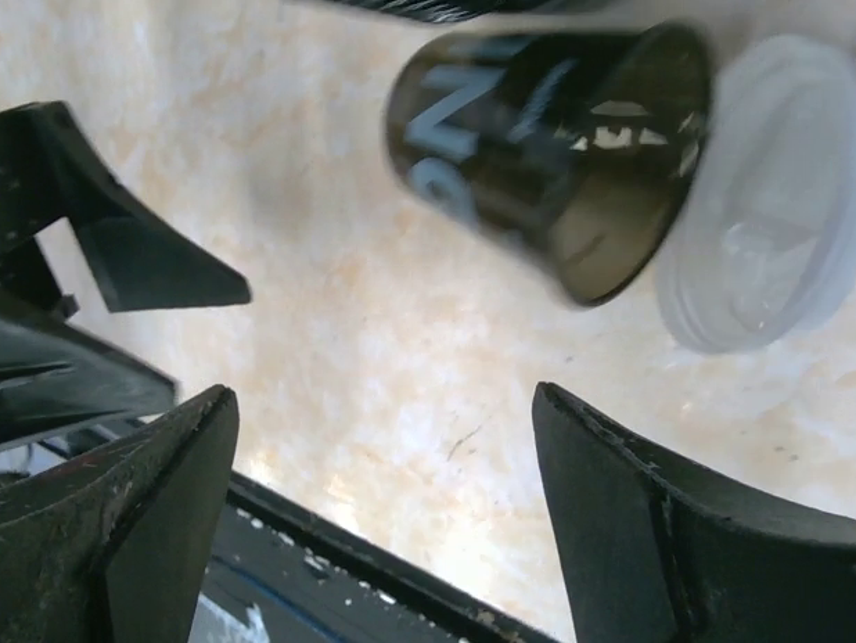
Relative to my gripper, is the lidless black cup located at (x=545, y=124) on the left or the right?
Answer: right
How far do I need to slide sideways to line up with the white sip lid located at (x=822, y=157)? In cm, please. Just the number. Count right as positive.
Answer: 14.2
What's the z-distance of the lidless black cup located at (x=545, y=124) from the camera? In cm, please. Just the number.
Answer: 16.2
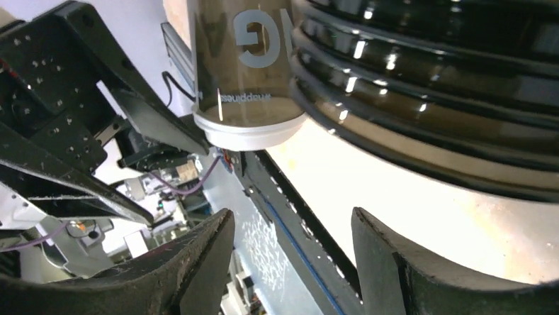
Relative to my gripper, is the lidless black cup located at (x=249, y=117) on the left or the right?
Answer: left
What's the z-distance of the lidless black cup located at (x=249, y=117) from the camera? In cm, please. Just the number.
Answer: 19.1
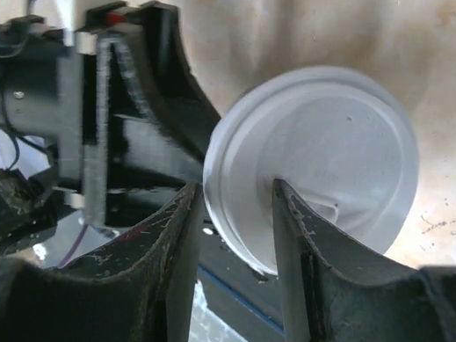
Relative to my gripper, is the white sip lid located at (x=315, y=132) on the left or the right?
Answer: right
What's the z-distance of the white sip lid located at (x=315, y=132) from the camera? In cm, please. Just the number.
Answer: 15.1
